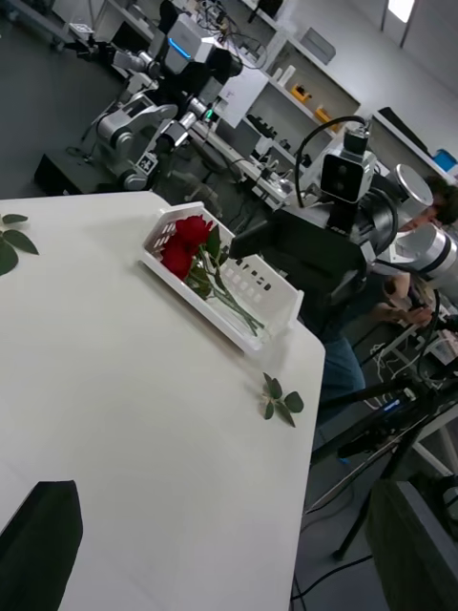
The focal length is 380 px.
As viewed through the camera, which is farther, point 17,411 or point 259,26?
point 259,26

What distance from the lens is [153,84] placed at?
7.396 ft

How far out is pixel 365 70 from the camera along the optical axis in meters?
4.662

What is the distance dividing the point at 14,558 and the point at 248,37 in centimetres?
595.3

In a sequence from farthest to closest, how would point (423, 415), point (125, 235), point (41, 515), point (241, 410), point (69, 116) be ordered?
1. point (69, 116)
2. point (423, 415)
3. point (125, 235)
4. point (241, 410)
5. point (41, 515)

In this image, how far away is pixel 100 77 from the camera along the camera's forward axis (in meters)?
5.059

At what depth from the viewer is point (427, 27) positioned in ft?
14.070

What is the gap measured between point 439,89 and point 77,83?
430.4cm

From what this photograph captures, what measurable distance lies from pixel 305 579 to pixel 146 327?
138.7cm

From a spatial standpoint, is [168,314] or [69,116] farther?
[69,116]

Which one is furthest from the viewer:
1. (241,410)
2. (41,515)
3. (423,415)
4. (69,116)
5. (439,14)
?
(439,14)

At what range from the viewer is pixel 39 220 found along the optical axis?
2.266ft

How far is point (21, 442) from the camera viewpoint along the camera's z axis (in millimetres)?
391

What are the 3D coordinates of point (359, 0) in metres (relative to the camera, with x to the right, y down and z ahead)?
(1.588, -3.668, 4.441)

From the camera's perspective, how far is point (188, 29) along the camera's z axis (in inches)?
75.03

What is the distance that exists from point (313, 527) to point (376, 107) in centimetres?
494.4

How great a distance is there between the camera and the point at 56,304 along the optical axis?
56.7cm

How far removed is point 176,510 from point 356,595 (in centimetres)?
160.9

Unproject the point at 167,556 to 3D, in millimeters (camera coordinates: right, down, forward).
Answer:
(-64, 271, 401)

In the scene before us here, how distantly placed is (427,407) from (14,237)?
121.3cm

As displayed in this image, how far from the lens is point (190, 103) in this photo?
2.099 metres

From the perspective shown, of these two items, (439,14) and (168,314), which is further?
(439,14)

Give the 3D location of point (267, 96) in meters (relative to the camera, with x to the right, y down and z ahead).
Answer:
(0.537, -2.756, 4.898)
